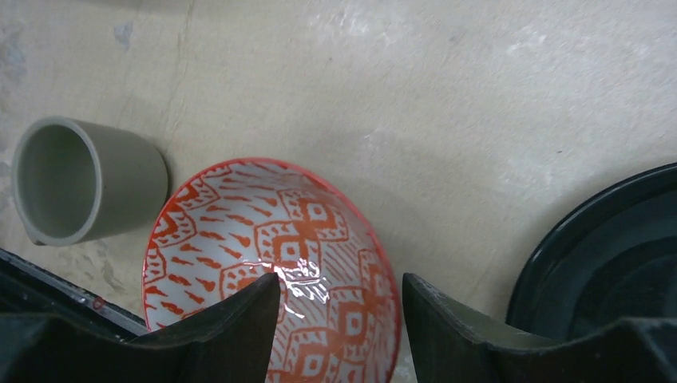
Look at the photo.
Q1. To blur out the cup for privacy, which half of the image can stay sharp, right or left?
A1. Right.

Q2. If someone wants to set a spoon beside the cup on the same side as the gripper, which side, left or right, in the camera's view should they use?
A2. Right.

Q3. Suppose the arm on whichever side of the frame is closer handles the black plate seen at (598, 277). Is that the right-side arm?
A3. Yes.

